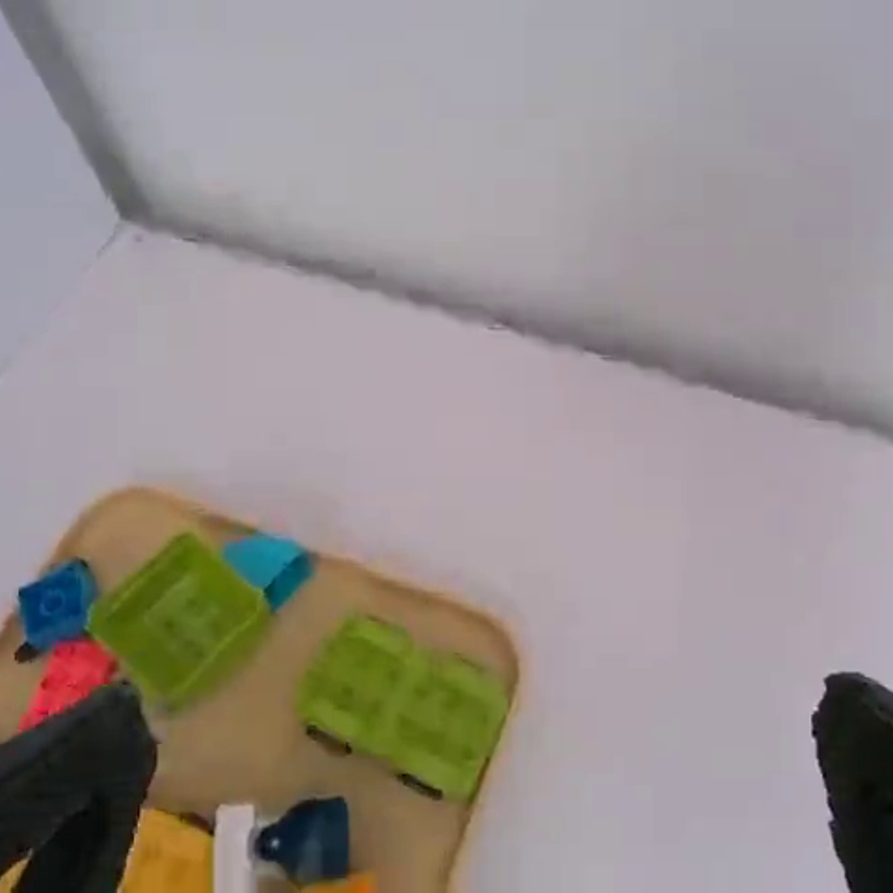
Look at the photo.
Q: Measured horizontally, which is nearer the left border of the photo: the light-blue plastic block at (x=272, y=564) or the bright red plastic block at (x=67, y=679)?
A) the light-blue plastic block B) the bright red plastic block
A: B
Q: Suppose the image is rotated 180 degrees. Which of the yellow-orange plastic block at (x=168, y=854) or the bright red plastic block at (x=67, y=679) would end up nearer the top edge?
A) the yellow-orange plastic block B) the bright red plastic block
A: A
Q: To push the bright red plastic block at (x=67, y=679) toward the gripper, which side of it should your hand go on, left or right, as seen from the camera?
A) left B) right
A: A
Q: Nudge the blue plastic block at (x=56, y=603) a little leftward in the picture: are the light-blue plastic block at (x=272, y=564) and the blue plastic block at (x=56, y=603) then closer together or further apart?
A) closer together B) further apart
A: B
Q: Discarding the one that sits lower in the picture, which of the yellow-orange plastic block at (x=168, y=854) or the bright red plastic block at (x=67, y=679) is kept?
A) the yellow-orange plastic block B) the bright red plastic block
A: B
